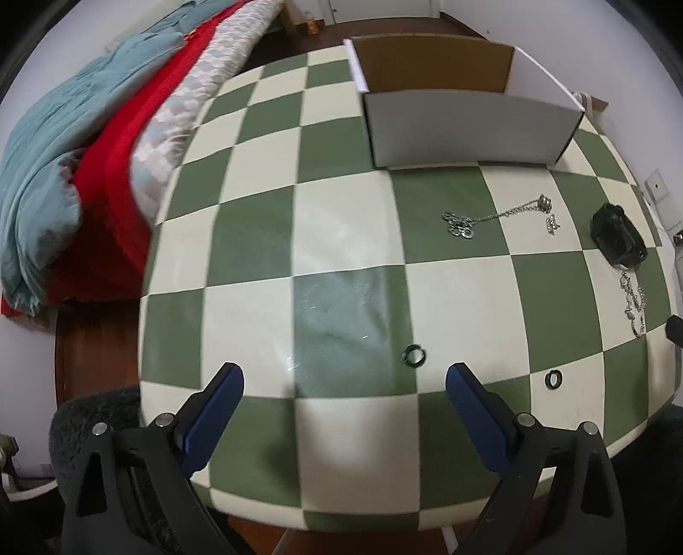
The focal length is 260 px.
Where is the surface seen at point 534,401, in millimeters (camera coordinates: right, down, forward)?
(121, 71, 123)

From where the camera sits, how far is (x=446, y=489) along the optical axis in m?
0.118

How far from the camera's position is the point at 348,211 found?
0.182 m

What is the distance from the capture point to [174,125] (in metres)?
0.292

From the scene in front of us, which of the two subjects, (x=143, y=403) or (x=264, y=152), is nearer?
(x=143, y=403)

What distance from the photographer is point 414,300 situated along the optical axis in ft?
0.513

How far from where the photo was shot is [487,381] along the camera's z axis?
134 mm

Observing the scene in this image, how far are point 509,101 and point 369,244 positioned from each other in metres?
0.145

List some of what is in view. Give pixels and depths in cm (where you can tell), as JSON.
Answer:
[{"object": "thin silver chain", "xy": [495, 215]}, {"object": "white cardboard box", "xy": [469, 127], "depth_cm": 14.3}, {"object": "green-and-cream checked table", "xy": [341, 238], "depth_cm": 17.7}]

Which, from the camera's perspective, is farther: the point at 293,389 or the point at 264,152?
the point at 264,152

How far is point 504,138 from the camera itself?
0.146 metres

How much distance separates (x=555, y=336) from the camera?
0.131 m

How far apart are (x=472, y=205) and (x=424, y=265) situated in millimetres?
62

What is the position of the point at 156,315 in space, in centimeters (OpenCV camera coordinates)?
(-16.6, 2.2, 19.0)

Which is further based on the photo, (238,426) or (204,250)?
(204,250)

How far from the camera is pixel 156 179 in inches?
10.58

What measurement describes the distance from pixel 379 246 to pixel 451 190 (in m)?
0.072

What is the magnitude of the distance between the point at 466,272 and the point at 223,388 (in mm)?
151
